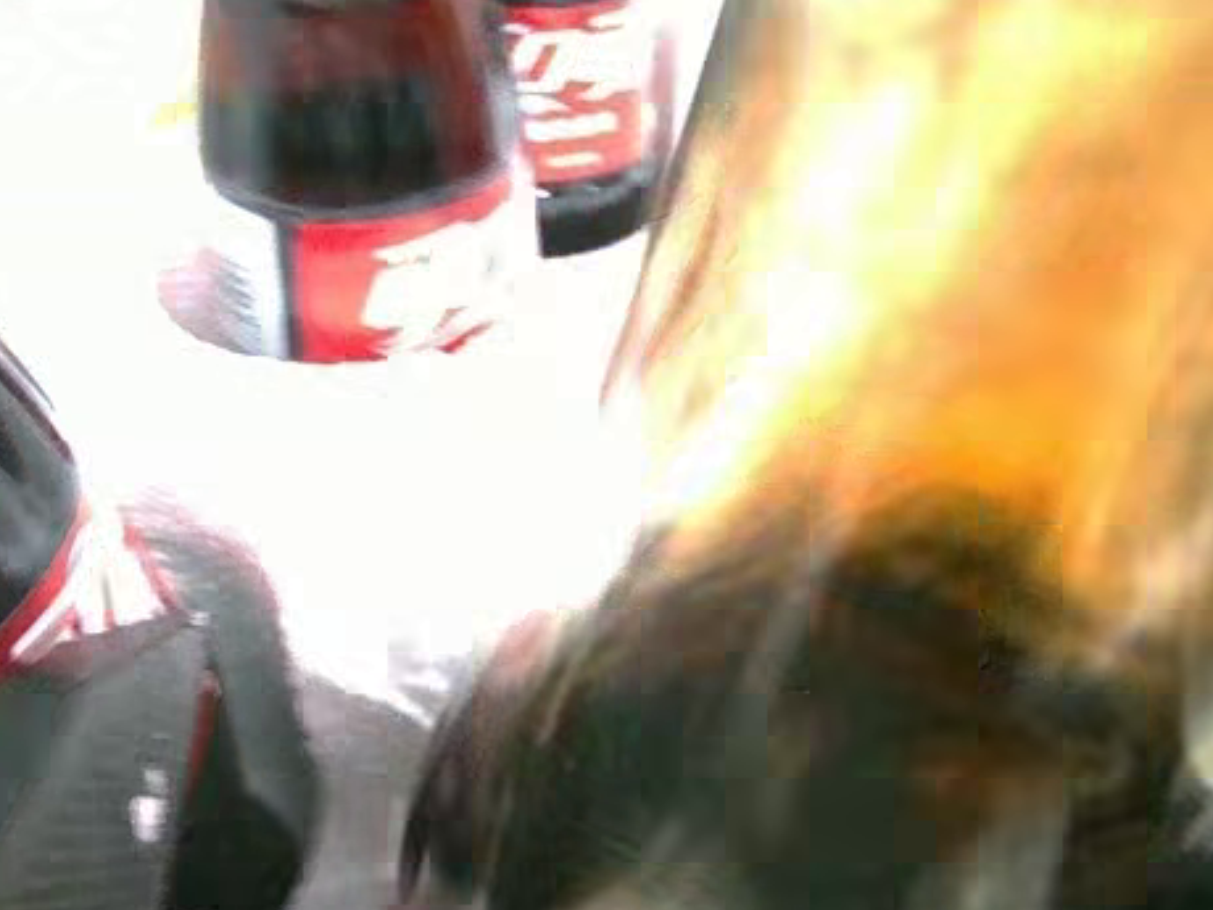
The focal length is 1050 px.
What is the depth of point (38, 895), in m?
0.066
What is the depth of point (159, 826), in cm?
8.6
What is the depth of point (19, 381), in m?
0.099
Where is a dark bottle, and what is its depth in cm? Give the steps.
Pixel: (362, 236)
Endpoints: (201, 149), (515, 149)
Span in pixels = 515 - 201 = 314 px
Physical span ≈ 4.5 cm
Distance = focal length · physical span / span in pixels = 1050 · 4.5 / 314 = 15.0 cm
